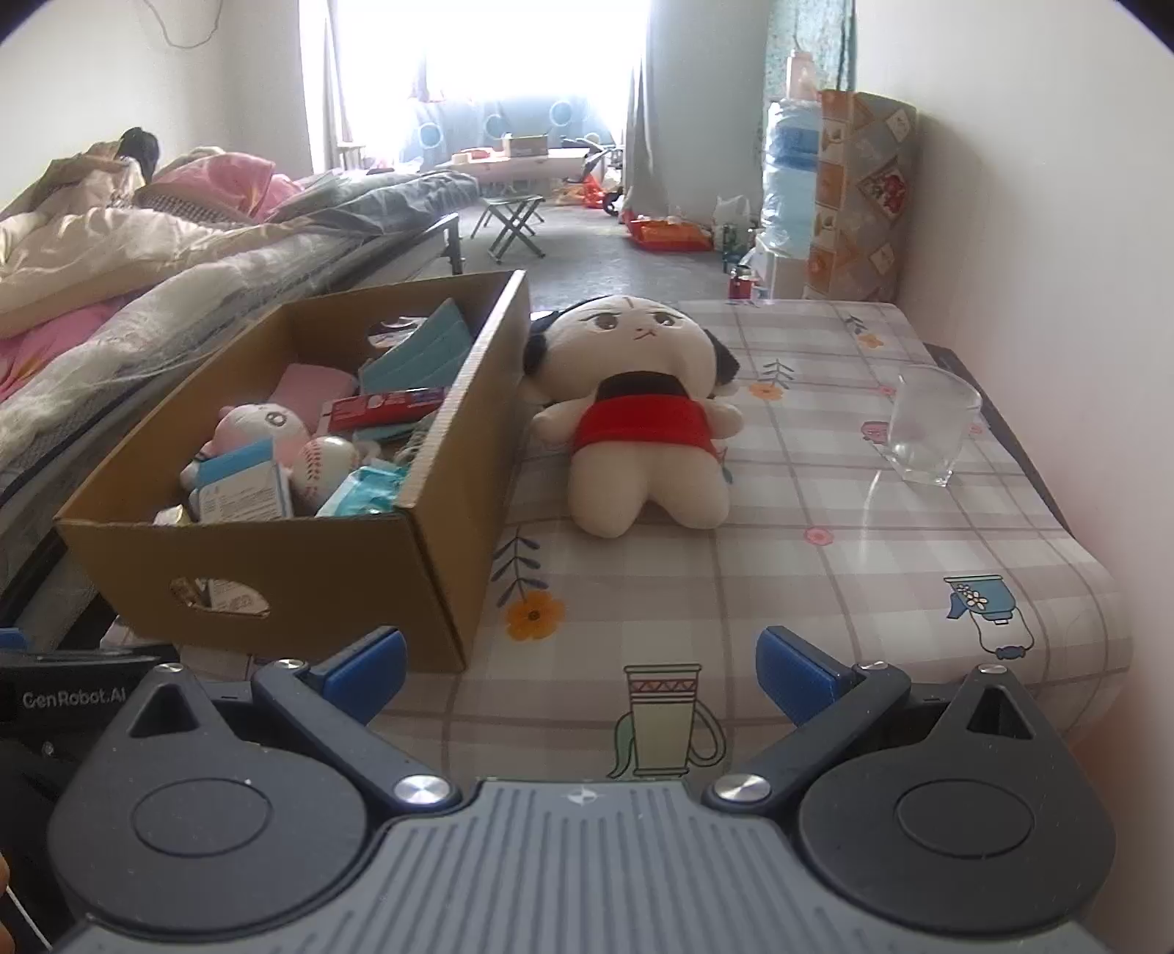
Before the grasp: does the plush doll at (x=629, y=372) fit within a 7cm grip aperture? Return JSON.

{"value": false}

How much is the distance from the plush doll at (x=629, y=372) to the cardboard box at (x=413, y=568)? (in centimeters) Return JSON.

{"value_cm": 20.0}

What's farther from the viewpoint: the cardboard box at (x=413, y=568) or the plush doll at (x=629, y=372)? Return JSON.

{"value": "plush doll"}

